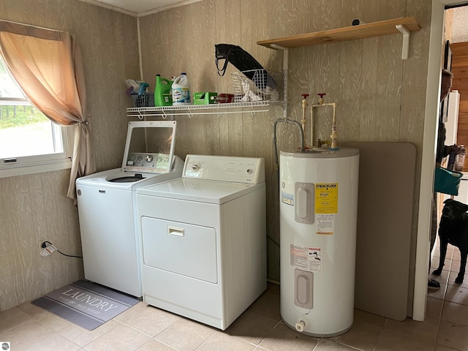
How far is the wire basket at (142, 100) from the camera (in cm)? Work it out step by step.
Edges: (131, 100), (154, 99)
True span ≈ 18.8 cm
Span in pixels = √((154 - 131)² + (100 - 99)²) = 23 px
Focal length ≈ 350 px
Distance from the camera = focal length · true span / span in pixels = 350 · 18.8 / 23 = 286.1 cm
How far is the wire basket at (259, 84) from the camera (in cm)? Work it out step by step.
Edges: (231, 83), (280, 83)
True span ≈ 32.9 cm
Span in pixels = 280 - 231 = 49 px
Distance from the camera = focal length · true span / span in pixels = 350 · 32.9 / 49 = 235.0 cm
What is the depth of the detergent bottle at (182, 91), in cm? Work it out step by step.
Edges: (181, 73), (183, 105)
True span ≈ 24.5 cm
Span in pixels = √((183 - 181)² + (105 - 73)²) = 32 px
Distance from the camera = focal length · true span / span in pixels = 350 · 24.5 / 32 = 268.0 cm
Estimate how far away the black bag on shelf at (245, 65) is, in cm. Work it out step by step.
Edges: (215, 63), (275, 82)
True span ≈ 41.0 cm
Span in pixels = √((275 - 215)² + (82 - 63)²) = 63 px
Distance from the camera = focal length · true span / span in pixels = 350 · 41.0 / 63 = 227.8 cm
